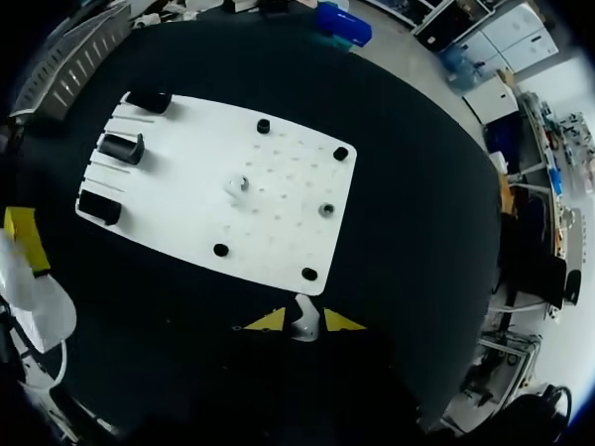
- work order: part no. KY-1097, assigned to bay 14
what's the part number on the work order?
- the part number is KY-1097.
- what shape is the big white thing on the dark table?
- a rectangle with rounded corners
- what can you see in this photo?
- a white board with black pegs and holders on a dark table, a grey slotted basket, a blue object, yellow gripper tips and a cluttered room in the background.
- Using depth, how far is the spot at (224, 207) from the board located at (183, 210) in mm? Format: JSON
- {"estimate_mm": 39}
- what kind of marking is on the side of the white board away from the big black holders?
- rows of small faint dots
